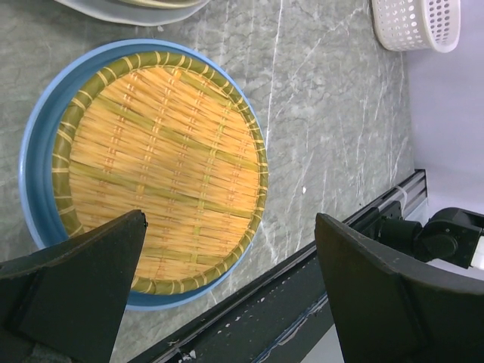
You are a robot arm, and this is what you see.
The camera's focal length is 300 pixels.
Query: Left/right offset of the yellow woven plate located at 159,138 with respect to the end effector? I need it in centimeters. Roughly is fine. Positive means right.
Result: -6
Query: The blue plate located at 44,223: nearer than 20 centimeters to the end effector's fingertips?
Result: Yes.
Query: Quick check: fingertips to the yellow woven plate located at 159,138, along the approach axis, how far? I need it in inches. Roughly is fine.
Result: 3
